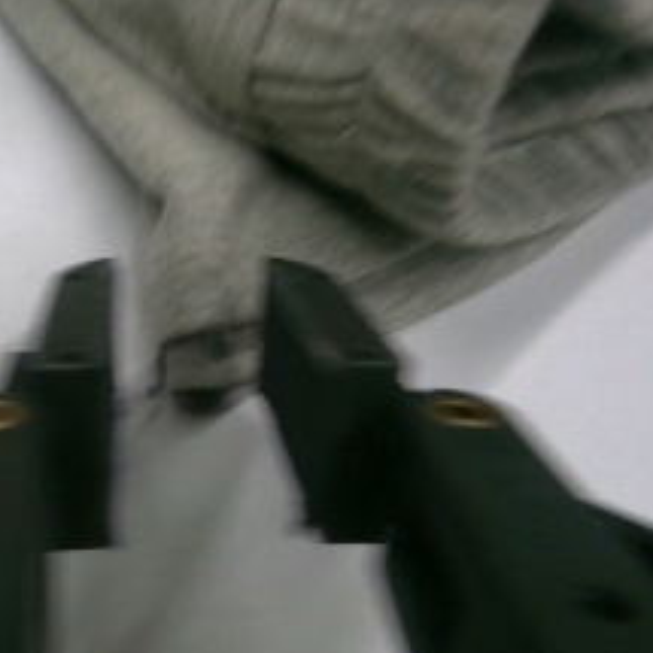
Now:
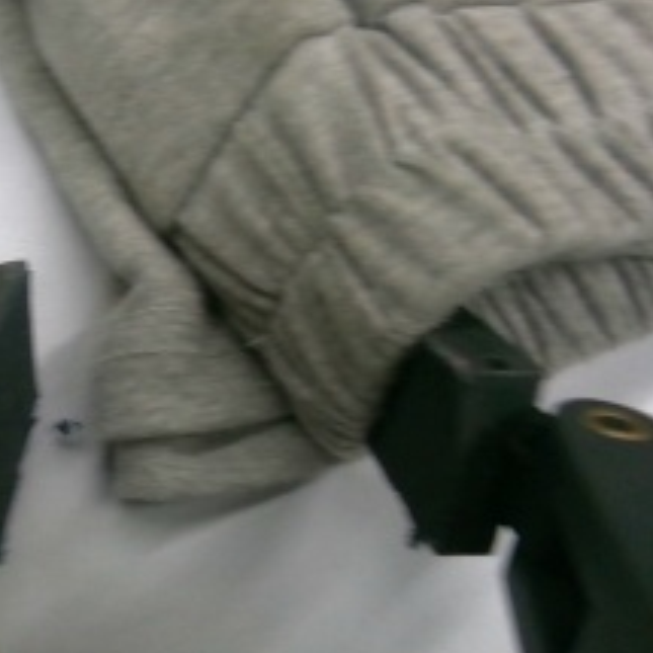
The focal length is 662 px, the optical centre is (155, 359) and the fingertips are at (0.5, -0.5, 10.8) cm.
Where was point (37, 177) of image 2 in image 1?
[64, 131]
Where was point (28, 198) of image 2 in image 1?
[58, 151]
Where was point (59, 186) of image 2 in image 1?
[88, 128]
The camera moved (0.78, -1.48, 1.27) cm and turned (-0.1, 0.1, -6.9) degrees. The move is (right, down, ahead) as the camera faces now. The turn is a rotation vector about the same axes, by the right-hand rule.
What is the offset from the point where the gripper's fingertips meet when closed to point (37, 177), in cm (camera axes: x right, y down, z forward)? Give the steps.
Same point in image 1: (64, 131)
Lens distortion: small
Without the rotation = (64, 131) rotated by (0.1, -0.1, 6.9) degrees = (91, 120)
Shift in y = 120 - 177 = -57 px
Pixels from centre = 120 - 359 = -239 px
Depth = (focal length × move down - pixels from centre × move ahead) / shift = (662 × (-1.48) - (-239) × 1.27) / (-57) = (-979.76 - (-303.53)) / (-57) = -676.23 / (-57) = 11.9 cm
Right of the camera = (x - centre x) × depth / focal length = (37 - 155) × 11.9 / 662 = -2.1 cm
Down from the camera = (y - centre y) × depth / focal length = (177 - 359) × 11.9 / 662 = -3.3 cm
Offset = (right, down, depth) - fingertips = (-2.1, -3.3, 11.9) - (0.5, -0.5, 10.8) = (-2.6, -2.8, 1.1) cm
If I closed now, would that point be between the fingertips? no
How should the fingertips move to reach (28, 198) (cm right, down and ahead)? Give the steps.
Same point in image 1: (58, 151)
Lens distortion: small
Without the rotation = (58, 151) rotated by (0.1, -0.1, 6.9) degrees = (83, 139)
Shift in y = 139 - 198 = -59 px
Pixels from centre = 139 - 359 = -220 px
Depth = (focal length × move down - pixels from centre × move ahead) / shift = (662 × (-1.48) - (-220) × 1.27) / (-59) = (-979.76 - (-279.4)) / (-59) = -700.36 / (-59) = 11.9 cm
Right of the camera = (x - centre x) × depth / focal length = (28 - 155) × 11.9 / 662 = -2.3 cm
Down from the camera = (y - centre y) × depth / focal length = (198 - 359) × 11.9 / 662 = -2.9 cm
Offset = (right, down, depth) - fingertips = (-2.3, -2.9, 11.9) - (0.5, -0.5, 10.8) = (-2.8, -2.4, 1.1) cm
If I closed now, would that point be between the fingertips? no
